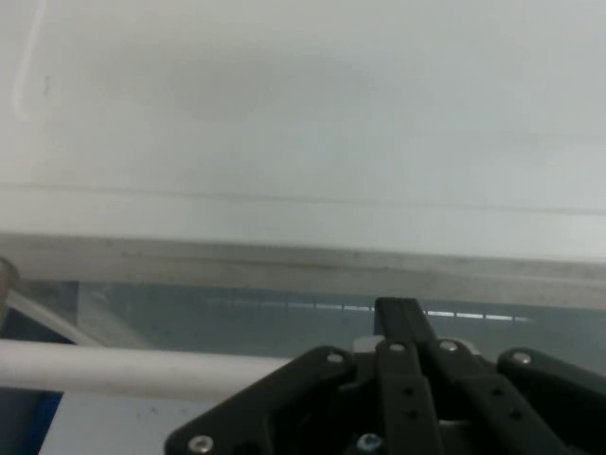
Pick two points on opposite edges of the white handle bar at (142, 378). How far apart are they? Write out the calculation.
Physical size ~ 1.7 cm
Edges: (141, 396), (144, 351)
Apparent size = sqrt((144 - 141)**2 + (396 - 351)**2) = 45 px
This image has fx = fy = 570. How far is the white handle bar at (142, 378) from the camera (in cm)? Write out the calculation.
Depth = focal length * physical size / apparent size = 570 * 1.7 / 45 = 21.5 cm
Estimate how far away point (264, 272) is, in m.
0.24
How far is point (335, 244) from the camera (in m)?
0.22
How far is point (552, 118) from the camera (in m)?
0.24
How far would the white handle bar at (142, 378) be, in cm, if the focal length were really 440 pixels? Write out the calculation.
Depth = focal length * physical size / apparent size = 440 * 1.7 / 45 = 16.6 cm
